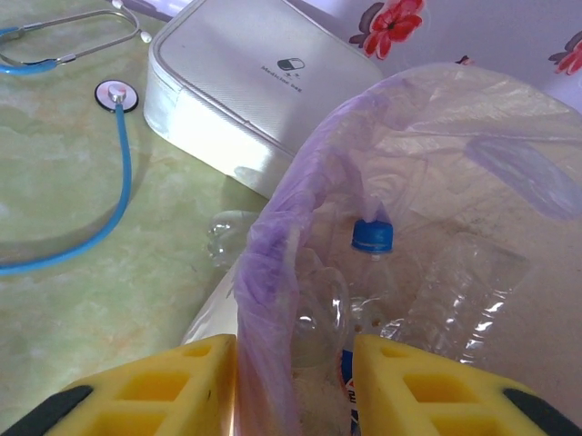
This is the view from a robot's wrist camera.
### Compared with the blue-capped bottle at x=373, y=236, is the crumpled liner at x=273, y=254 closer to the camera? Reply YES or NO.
YES

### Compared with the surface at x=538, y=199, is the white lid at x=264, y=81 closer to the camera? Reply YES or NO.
NO

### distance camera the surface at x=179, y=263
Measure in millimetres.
368 mm

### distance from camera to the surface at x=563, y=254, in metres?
0.233 m

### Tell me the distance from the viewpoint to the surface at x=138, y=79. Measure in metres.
0.434 m

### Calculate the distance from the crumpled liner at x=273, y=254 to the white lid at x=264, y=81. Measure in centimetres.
35.2 cm

